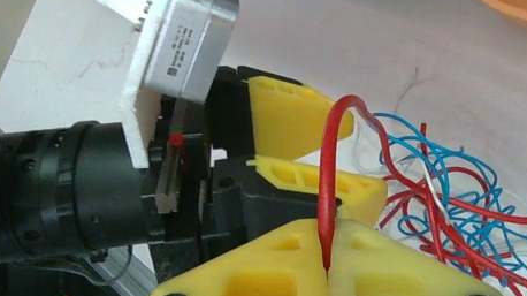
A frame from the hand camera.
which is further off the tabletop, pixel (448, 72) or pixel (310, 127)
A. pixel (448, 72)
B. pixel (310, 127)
B
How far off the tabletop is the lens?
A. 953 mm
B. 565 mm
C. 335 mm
C
